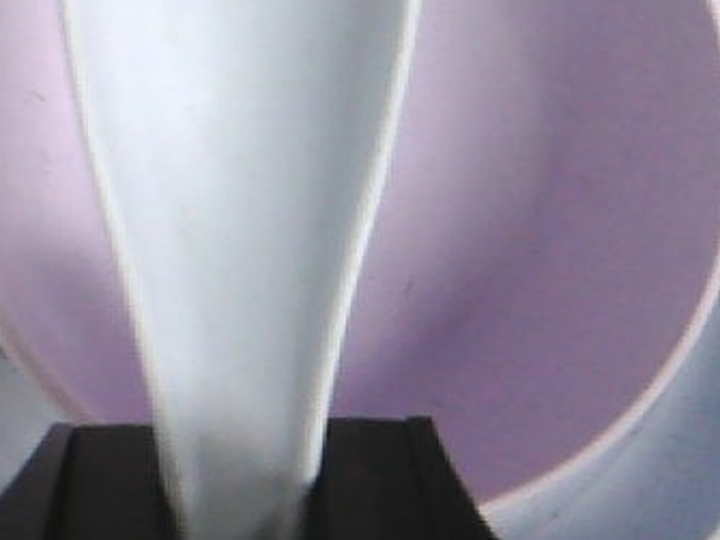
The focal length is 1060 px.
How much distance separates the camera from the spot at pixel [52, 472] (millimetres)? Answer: 98 mm.
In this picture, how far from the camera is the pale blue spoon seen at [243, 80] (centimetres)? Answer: 11.0 cm.
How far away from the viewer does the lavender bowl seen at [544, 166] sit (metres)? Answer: 0.214 m.
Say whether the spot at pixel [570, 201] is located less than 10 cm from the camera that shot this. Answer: No.
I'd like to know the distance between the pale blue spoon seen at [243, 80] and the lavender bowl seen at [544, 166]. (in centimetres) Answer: 11.4 cm.
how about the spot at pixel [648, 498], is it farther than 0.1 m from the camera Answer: Yes.
